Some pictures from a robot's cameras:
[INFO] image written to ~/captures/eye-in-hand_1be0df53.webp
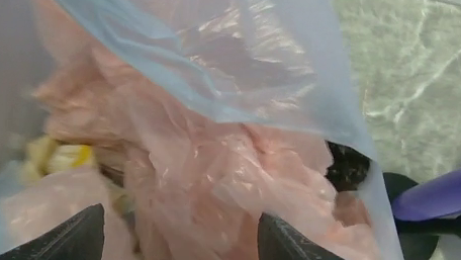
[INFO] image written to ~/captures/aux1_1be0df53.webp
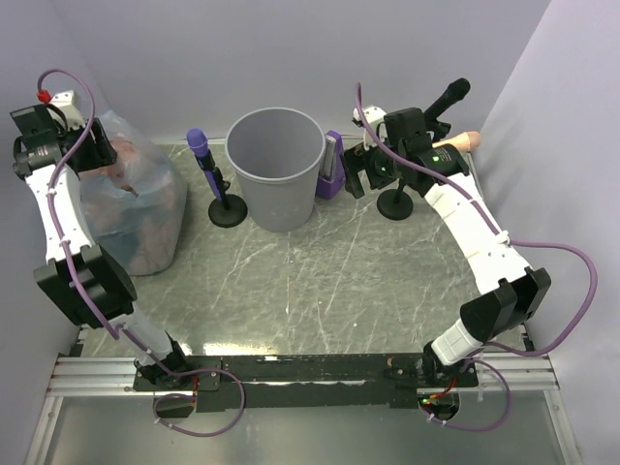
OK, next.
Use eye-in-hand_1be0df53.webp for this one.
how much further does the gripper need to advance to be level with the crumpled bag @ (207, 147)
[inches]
1.0 inches
